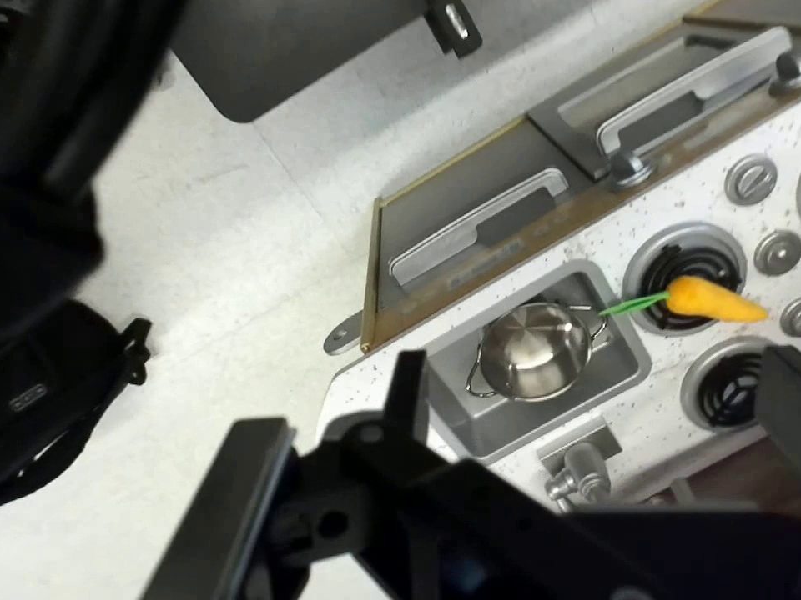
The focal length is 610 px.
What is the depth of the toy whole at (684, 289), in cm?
64.0
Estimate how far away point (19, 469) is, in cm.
106.0
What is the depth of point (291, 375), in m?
1.39
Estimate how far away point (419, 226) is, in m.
0.96
